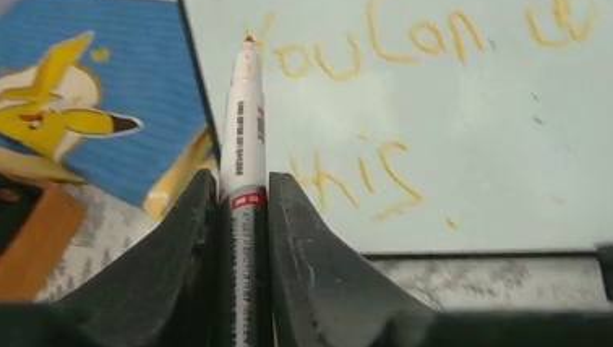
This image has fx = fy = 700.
What's the straight distance from the point at (198, 297) over to the point at (438, 195) in inches? Answer: 13.7 inches
What's the straight distance from the point at (430, 195) over to the point at (367, 195) in inches? Answer: 1.6 inches
What's the straight distance from the point at (472, 137) over to the point at (175, 52) in inches? Answer: 14.4 inches
Estimate the distance from the camera to the point at (472, 137). Use inches. Answer: 16.0 inches
Is the point at (367, 195) further away from the camera than the point at (198, 297)? Write 1 for yes and 0 for no. Answer: 1
Quick sanity check: the point at (360, 271) more than 2 inches out from the camera? Write 1 for yes and 0 for no. Answer: 1
Of the point at (175, 52) and the point at (438, 195), which sits deeper in the scene? Answer: The point at (175, 52)
